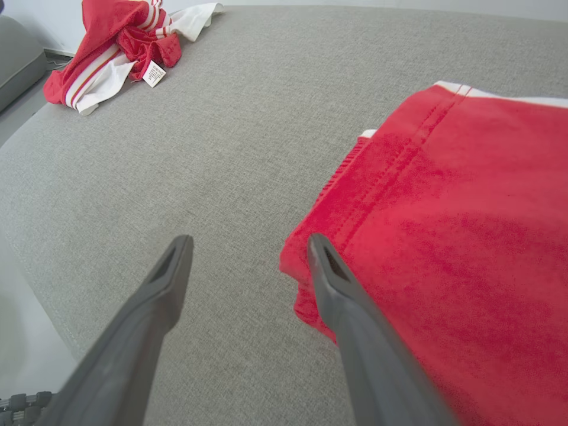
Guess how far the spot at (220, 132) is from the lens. 25.6 cm.
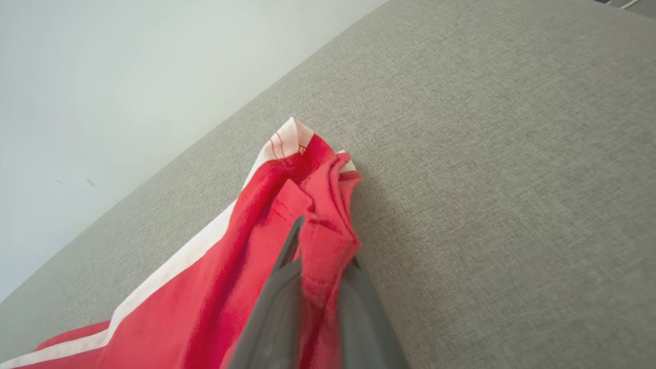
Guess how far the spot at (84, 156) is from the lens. 47.4 cm.
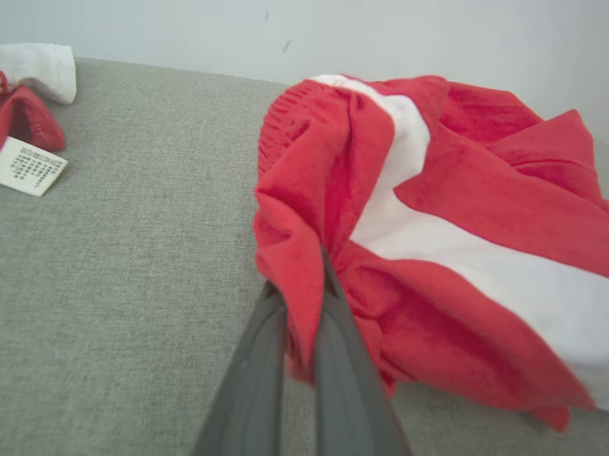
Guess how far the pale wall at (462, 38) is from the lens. 44.2 cm.
